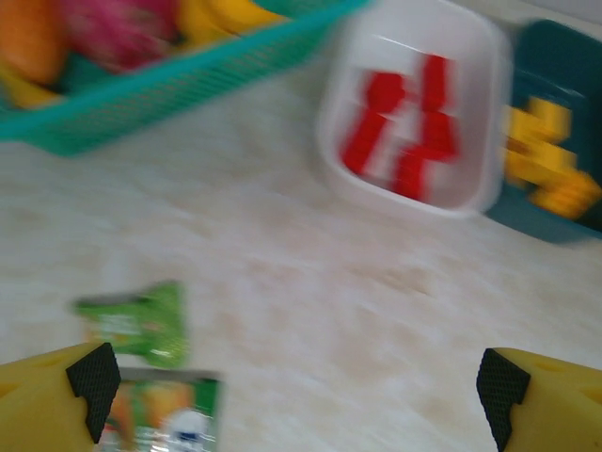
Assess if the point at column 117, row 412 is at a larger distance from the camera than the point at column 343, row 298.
no
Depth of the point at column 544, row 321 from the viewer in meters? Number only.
0.372
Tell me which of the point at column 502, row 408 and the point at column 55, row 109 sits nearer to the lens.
point at column 502, row 408
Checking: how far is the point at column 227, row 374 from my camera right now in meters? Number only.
0.305
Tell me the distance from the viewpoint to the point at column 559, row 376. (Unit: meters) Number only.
0.073
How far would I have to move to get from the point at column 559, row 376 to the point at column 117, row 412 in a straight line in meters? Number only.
0.280
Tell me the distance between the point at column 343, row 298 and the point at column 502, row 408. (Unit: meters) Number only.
0.259
